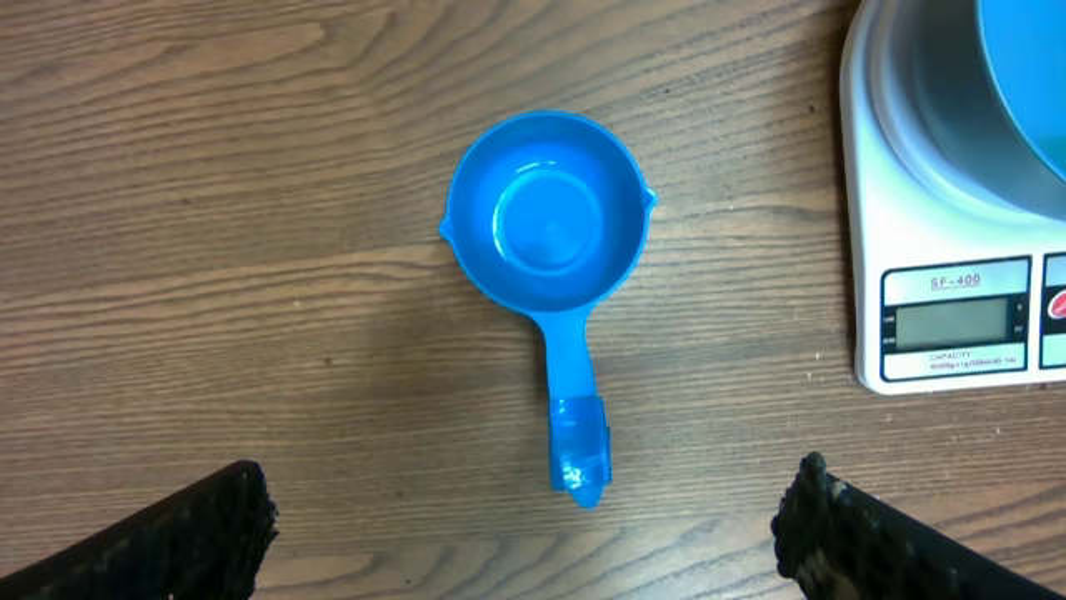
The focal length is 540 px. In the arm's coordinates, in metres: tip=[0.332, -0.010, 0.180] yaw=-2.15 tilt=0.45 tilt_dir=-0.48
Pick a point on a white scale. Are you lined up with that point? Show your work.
White scale: pixel (956, 317)
Spot straight below the gripper: (548, 375)
Gap right in the picture ≈ 0.193 m
Gap up in the picture ≈ 0.026 m
Picture right, in the arm's axes = (cos(yaw), sin(yaw)) = (cos(-2.15), sin(-2.15)) = (-0.547, -0.837)
Picture up, in the arm's axes = (-sin(yaw), cos(yaw)) = (0.837, -0.547)
Move = gap right × picture right + gap up × picture up = 0.193 × (-0.547, -0.837) + 0.026 × (0.837, -0.547) = (-0.084, -0.176) m
Goal = tip + move = (0.332, -0.010) + (-0.084, -0.176) = (0.248, -0.186) m
Distance to move = √((-0.084)² + (-0.176)²) = 0.195 m
Lined up (within 0.02 m)? 0.195 ≥ 0.02, so no
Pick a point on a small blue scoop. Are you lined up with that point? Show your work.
Small blue scoop: pixel (550, 217)
Spot straight below the gripper: (548, 375)
Gap right in the picture ≈ 0.000 m
Gap up in the picture ≈ 0.074 m
Picture right, in the arm's axes = (cos(yaw), sin(yaw)) = (cos(-2.15), sin(-2.15)) = (-0.547, -0.837)
Picture up, in the arm's axes = (-sin(yaw), cos(yaw)) = (0.837, -0.547)
Move = gap right × picture right + gap up × picture up = 0.000 × (-0.547, -0.837) + 0.074 × (0.837, -0.547) = (0.062, -0.040) m
Goal = tip + move = (0.332, -0.010) + (0.062, -0.040) = (0.394, -0.050) m
Distance to move = √(0.062² + (-0.040)²) = 0.074 m
Lined up (within 0.02 m)? 0.074 ≥ 0.02, so no
